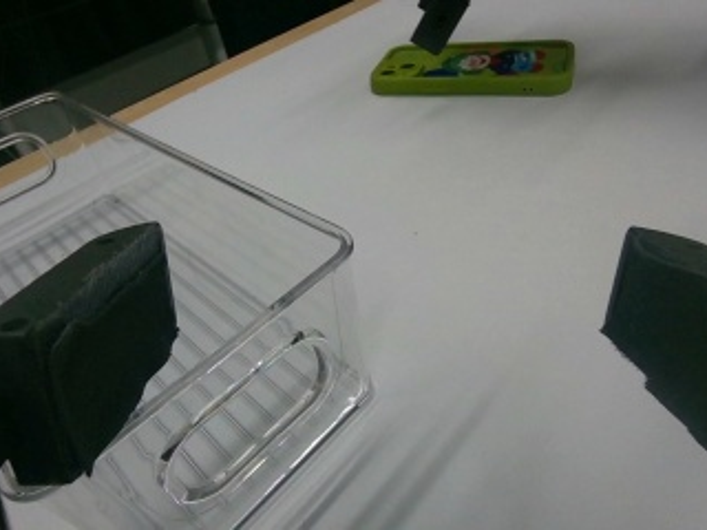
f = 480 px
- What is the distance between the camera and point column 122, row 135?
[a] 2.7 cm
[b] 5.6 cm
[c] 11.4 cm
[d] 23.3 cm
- d
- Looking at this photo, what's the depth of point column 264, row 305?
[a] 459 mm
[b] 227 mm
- b
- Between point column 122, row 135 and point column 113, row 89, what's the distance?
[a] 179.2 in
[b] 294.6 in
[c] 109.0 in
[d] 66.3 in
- d
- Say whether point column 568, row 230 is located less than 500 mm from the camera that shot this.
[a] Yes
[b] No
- a
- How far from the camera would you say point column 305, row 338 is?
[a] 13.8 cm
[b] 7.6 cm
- a
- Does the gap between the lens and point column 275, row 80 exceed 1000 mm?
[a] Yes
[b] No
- b
